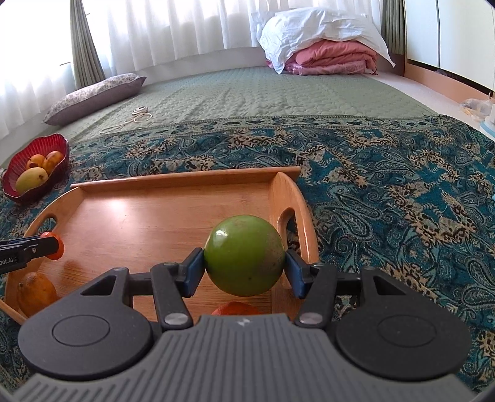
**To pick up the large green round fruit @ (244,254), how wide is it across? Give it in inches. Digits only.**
1.8

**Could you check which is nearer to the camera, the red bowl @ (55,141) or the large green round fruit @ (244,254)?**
large green round fruit

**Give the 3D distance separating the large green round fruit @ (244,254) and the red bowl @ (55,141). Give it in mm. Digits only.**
620

